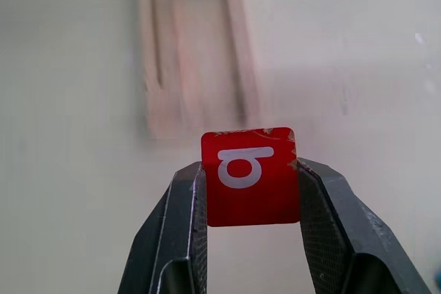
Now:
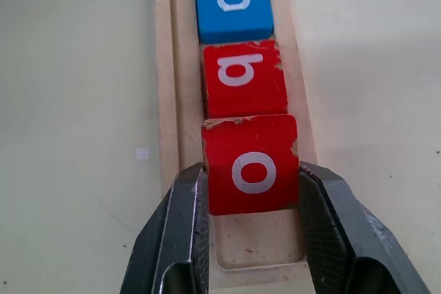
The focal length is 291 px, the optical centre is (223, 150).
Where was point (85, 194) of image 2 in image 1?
[81, 78]
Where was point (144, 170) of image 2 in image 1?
[125, 62]
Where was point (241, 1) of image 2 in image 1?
out of view
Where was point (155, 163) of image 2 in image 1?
[134, 58]
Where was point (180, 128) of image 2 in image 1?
[152, 32]
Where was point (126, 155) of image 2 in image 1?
[112, 52]
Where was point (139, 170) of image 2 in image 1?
[122, 62]
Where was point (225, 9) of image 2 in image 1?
out of view
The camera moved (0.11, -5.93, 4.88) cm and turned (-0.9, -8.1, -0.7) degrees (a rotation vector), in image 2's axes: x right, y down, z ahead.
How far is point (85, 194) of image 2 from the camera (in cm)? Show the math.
Match in image 1: (81, 78)
Lens distortion: small
Without the rotation = (81, 78) rotated by (0.9, 8.1, 0.7) degrees = (129, 76)
Disparity in y = 76 - 194 = -118 px
Pixels from centre = 76 - 150 = -74 px
Depth = (focal length * move down - pixels from centre * move ahead) / disparity = (291 * (-5.93) - (-74) * 4.88) / (-118) = (-1725.63 - (-361.12)) / (-118) = -1364.51 / (-118) = 11.6 cm
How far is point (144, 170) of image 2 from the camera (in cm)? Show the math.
Match in image 1: (125, 62)
Lens distortion: small
Without the rotation = (125, 62) rotated by (0.9, 8.1, 0.7) degrees = (170, 59)
Disparity in y = 59 - 170 = -111 px
Pixels from centre = 59 - 150 = -91 px
Depth = (focal length * move down - pixels from centre * move ahead) / disparity = (291 * (-5.93) - (-91) * 4.88) / (-111) = (-1725.63 - (-444.08)) / (-111) = -1281.55 / (-111) = 11.5 cm
